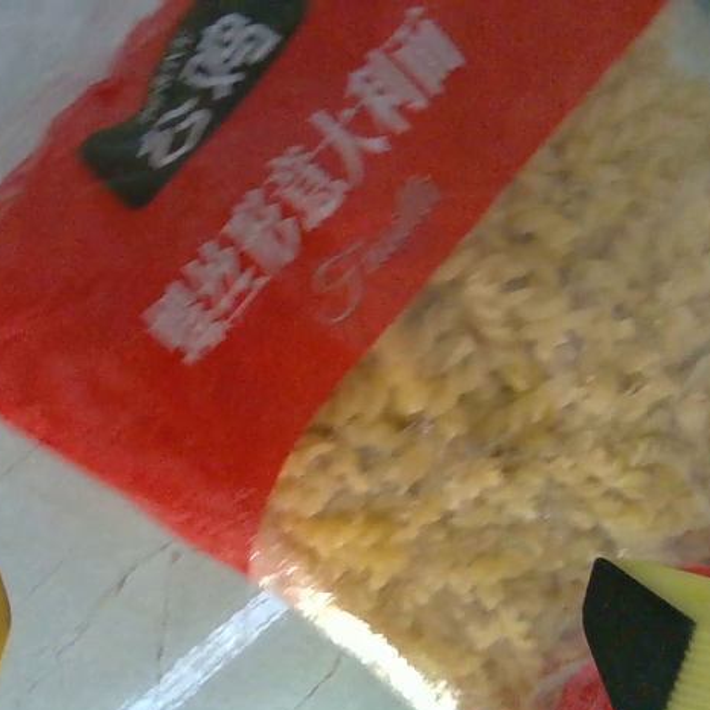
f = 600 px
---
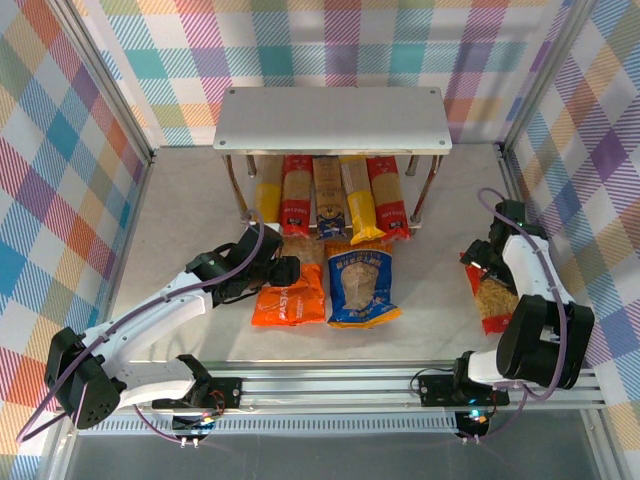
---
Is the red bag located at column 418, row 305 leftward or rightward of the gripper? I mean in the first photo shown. Right for the red bag located at column 418, row 305.
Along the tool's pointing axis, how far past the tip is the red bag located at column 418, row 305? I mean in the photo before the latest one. About 4.6 cm, forward only.
